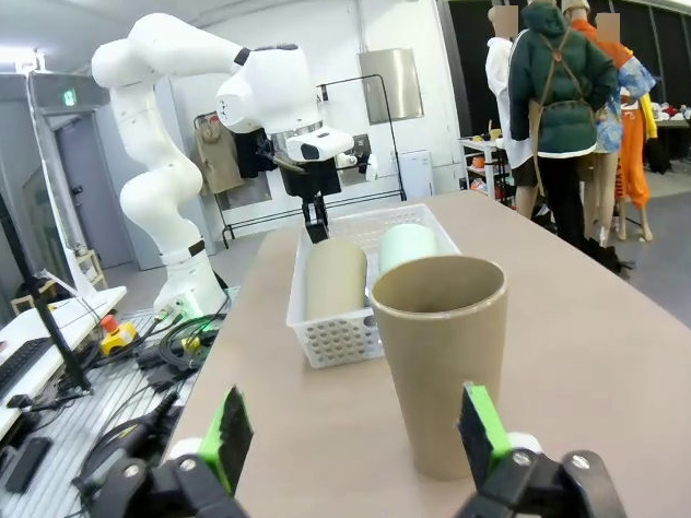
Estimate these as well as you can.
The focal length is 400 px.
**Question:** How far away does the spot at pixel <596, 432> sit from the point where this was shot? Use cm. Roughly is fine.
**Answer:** 26cm

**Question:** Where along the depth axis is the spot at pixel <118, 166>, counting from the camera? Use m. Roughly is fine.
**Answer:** 3.49m

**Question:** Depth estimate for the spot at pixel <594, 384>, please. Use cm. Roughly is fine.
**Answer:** 32cm

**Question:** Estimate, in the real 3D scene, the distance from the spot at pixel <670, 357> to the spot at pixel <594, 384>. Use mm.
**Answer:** 103mm

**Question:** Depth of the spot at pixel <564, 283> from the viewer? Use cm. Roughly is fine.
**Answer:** 50cm

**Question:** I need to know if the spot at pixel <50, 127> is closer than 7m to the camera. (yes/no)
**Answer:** yes

